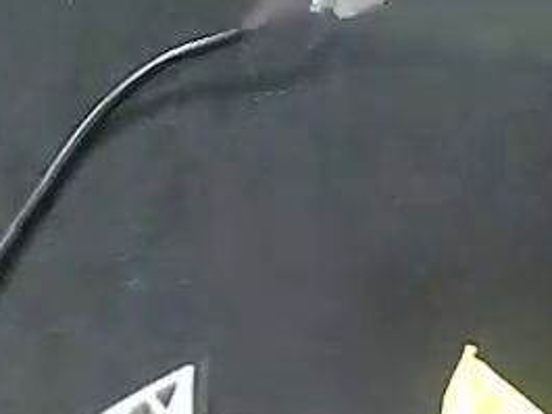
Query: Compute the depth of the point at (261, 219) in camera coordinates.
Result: 25.0 centimeters.
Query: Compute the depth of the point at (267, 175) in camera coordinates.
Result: 25.4 centimeters.
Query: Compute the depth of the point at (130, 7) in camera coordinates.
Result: 27.1 centimeters.
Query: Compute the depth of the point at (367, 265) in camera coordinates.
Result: 24.6 centimeters.
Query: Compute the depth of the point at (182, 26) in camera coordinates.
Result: 26.9 centimeters.
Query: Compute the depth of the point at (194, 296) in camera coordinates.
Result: 24.3 centimeters.
